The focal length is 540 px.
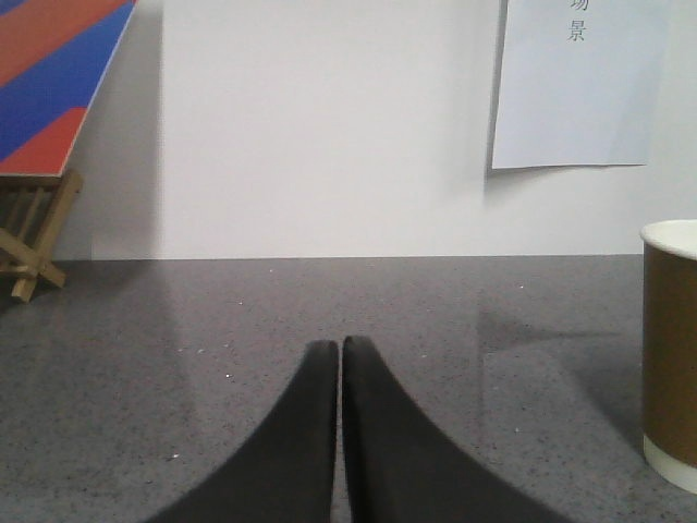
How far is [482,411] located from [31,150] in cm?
43.3

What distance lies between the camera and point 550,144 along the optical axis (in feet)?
2.217

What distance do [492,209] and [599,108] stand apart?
0.175 m

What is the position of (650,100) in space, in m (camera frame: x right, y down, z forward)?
(0.385, -0.169, 0.660)

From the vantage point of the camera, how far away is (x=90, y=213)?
2.365 ft

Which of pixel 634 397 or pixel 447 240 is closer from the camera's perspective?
pixel 634 397

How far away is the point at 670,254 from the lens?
0.280 meters

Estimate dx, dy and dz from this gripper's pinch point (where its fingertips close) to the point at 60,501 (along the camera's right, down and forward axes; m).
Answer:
(-0.146, 0.109, 0.164)

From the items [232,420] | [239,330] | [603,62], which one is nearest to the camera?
[232,420]

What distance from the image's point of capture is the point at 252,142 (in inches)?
27.33

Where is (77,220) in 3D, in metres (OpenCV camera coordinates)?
(-0.346, -0.025, 0.722)

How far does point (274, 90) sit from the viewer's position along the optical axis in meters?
0.677

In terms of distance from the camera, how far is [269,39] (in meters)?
0.659

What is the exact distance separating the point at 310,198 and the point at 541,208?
0.991 ft

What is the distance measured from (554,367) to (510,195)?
33.6 cm

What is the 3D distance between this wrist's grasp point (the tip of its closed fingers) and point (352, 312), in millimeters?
408

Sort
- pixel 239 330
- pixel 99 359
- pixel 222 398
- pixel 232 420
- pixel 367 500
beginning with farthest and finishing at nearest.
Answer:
pixel 239 330
pixel 99 359
pixel 222 398
pixel 232 420
pixel 367 500

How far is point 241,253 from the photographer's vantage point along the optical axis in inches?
28.73

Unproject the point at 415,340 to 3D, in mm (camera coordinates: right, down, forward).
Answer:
(68, 87, 460)

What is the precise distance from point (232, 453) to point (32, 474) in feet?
0.368

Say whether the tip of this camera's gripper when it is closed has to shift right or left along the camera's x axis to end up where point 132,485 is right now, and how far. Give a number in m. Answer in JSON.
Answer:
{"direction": "left", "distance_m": 0.112}

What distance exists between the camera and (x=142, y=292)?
59.8cm

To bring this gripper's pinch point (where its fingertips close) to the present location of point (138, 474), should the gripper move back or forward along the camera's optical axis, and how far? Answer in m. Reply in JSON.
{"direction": "forward", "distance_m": 0.183}

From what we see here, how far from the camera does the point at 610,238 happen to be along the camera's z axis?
2.317 feet

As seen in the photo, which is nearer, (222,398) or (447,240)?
(222,398)

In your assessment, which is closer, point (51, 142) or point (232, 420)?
point (232, 420)

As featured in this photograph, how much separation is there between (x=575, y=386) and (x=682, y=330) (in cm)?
11.8
